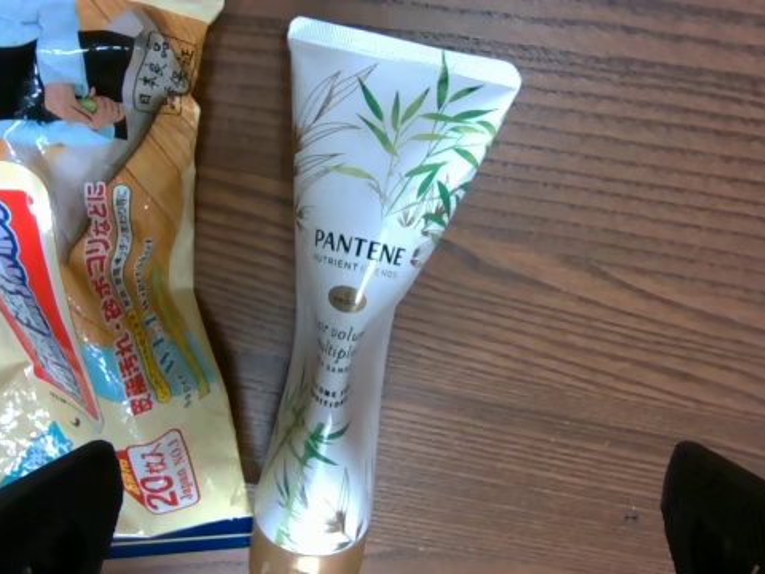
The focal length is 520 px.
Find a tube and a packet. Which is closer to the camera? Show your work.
Tube: at (400, 102), depth ≈ 16.4 cm
Packet: at (35, 112), depth ≈ 13.9 cm
Depths: 13.9 < 16.4
Answer: packet
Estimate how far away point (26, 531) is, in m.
0.072
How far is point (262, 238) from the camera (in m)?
0.205
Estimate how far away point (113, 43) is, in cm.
14.3
